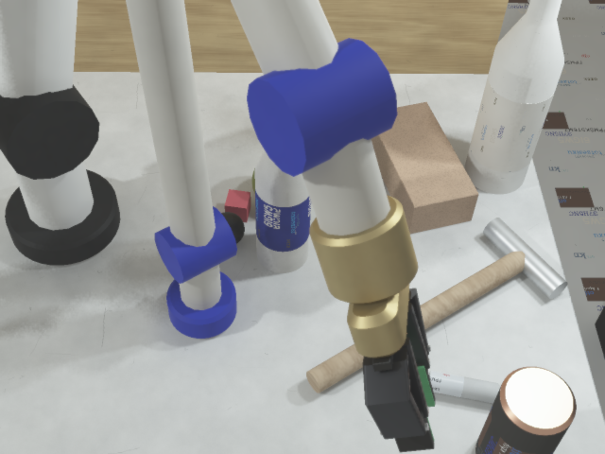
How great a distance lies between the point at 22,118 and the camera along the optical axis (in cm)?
78.6

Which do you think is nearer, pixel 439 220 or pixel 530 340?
pixel 530 340

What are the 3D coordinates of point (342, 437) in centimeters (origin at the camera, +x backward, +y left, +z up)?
(-83.2, -4.0, -20.8)

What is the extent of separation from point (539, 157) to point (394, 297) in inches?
64.02

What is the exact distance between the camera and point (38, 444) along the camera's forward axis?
0.82 m

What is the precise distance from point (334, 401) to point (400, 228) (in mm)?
416

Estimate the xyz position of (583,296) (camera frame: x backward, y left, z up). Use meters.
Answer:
(-1.770, -0.590, -0.146)

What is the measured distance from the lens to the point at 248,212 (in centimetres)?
100.1

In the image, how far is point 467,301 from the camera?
920 millimetres

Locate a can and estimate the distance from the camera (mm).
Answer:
[528, 413], 720 mm

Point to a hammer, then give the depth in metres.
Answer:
(458, 296), 0.914 metres

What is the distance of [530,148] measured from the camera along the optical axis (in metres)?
0.99

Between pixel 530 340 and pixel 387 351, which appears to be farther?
pixel 530 340

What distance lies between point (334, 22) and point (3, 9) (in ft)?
1.99

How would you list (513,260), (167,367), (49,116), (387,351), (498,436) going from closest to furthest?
(387,351)
(498,436)
(49,116)
(167,367)
(513,260)

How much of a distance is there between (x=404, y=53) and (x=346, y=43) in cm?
87.1

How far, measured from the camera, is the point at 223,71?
4.323ft

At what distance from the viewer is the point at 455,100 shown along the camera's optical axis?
3.771ft

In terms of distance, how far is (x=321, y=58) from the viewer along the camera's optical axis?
440 mm

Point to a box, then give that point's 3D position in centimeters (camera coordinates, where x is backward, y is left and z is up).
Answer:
(423, 171), at (-99.5, -14.3, 6.5)

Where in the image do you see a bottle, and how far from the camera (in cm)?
(281, 218), 88.1 cm
